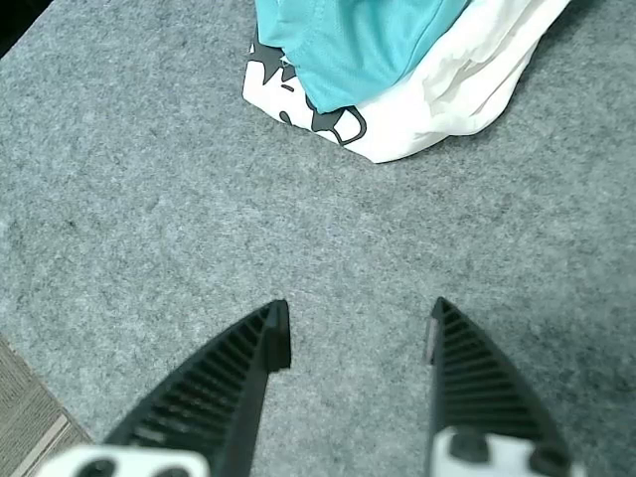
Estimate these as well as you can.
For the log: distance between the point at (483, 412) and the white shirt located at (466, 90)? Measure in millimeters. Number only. 197
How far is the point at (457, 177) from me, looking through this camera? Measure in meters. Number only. 0.250
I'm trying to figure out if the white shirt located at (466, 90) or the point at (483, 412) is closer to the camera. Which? point at (483, 412)
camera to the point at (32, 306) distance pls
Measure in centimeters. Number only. 28.5
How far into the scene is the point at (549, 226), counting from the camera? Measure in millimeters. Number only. 233
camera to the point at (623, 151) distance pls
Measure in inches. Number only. 9.2
